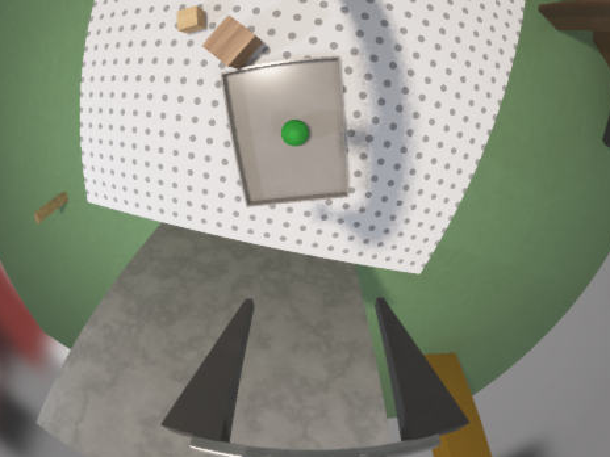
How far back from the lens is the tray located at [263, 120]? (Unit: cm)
The depth is 34.7 cm.

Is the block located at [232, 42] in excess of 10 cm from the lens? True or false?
True.

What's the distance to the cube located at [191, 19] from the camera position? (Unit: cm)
Roughly 23.4 cm.

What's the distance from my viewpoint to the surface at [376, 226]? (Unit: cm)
I'd say 44.7 cm.

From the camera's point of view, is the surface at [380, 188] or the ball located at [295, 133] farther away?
The surface at [380, 188], it's more distant.

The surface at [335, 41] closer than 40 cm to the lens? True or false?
True.

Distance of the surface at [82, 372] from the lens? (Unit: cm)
About 34.8 cm from the camera.

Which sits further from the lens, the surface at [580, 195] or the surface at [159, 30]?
Looks like the surface at [580, 195].

